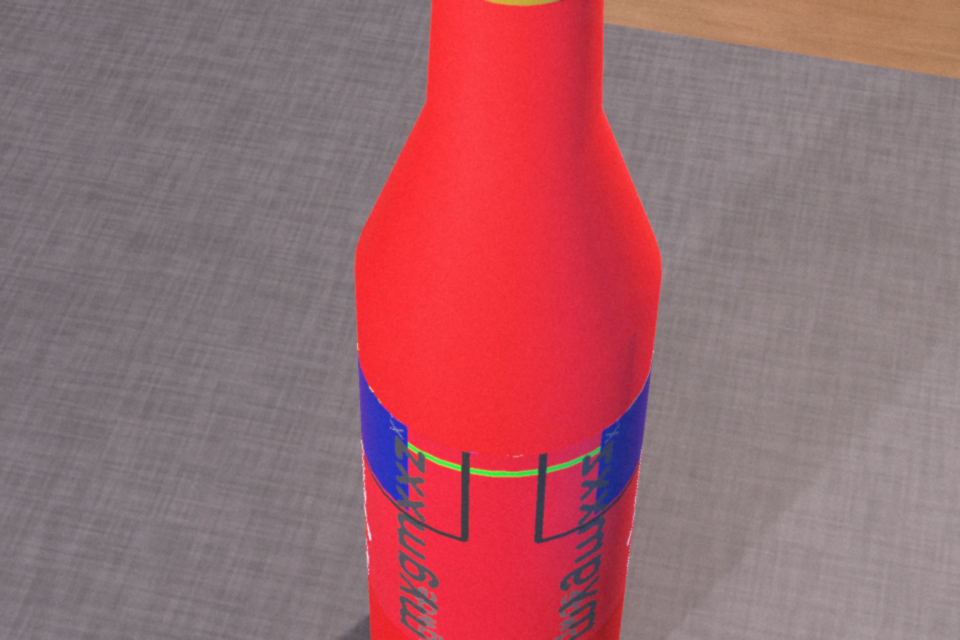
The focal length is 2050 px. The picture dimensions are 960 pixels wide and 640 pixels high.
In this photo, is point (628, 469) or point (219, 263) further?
point (219, 263)

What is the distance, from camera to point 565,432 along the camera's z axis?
0.396m

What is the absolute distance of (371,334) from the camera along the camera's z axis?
395 mm

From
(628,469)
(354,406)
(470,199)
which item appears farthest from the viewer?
(354,406)

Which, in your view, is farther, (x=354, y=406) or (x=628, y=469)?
(x=354, y=406)

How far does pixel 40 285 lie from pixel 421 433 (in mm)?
217

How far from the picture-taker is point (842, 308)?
58.1cm

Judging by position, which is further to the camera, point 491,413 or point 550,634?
point 550,634

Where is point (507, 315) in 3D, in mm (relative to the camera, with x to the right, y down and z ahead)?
(5, -1, 374)

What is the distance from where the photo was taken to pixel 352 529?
1.729 feet

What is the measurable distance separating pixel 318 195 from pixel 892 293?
6.69 inches

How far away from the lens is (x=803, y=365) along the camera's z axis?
0.567m

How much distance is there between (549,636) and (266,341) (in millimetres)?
156

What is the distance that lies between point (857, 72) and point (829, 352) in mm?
120

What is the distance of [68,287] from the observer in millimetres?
582

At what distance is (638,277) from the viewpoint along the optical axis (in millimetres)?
386

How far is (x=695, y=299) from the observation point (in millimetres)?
583

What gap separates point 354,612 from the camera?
1.673 feet

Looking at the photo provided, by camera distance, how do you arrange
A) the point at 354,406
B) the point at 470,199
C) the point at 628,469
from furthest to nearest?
the point at 354,406
the point at 628,469
the point at 470,199

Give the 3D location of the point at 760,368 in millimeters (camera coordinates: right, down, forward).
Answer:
(77, 13, 566)

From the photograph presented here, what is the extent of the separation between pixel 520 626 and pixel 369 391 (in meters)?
0.068

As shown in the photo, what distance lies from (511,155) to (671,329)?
0.737 feet

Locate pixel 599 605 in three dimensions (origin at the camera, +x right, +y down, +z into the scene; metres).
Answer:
(0.026, 0.063, 0.452)
